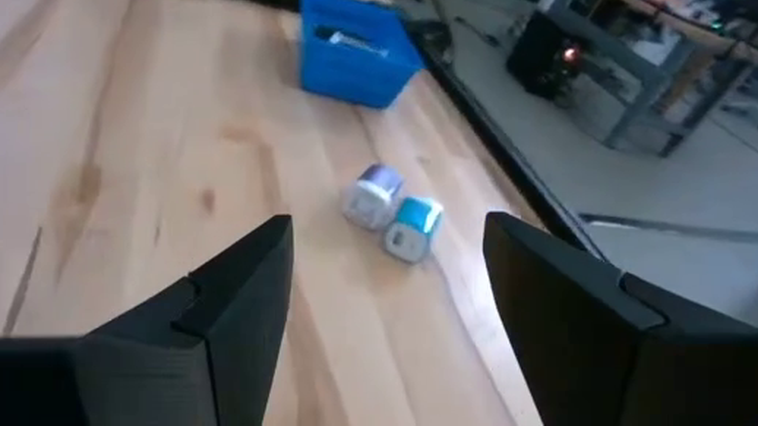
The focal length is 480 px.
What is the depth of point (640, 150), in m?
3.210
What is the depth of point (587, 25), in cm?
340.6
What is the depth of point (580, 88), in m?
3.562
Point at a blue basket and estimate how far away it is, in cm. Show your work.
Location: (354, 75)
Endpoints: (302, 37), (420, 68)
Size in the image = √((420 - 302)² + (68 - 37)²) = 122 px
Actual size ≈ 11.2 cm
Depth = focal length × actual size / size in the image = 480 × 11.2 / 122 = 44.1 cm
